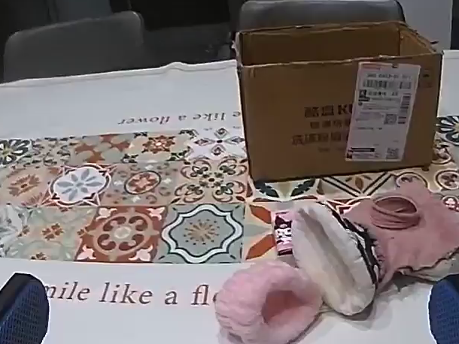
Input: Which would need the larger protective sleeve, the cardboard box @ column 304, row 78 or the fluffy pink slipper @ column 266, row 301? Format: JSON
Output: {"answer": "the cardboard box"}
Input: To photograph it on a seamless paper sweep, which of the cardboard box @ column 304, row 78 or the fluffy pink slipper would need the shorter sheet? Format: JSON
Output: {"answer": "the fluffy pink slipper"}
